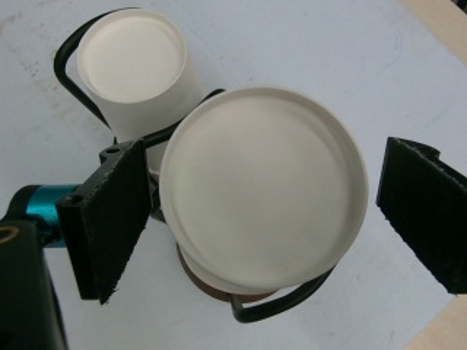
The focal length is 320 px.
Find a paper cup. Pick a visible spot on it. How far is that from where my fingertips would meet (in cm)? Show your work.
Where the fingertips would meet: pixel (264, 193), depth ≈ 11.2 cm
Paper cup: pixel (139, 76), depth ≈ 15.0 cm
Ahead = object depth - fingertip depth = 15.0 - 11.2 = 3.8 cm
Right of the fingertips ≈ -5.6 cm
Down from the fingertips ≈ -5.3 cm
Total distance = √(ahead² + right² + down²) = √(3.8² + (-5.6)² + (-5.3)²) = 8.6 cm
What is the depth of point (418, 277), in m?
0.275
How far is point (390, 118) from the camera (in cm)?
31.1
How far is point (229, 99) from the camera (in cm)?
11.9
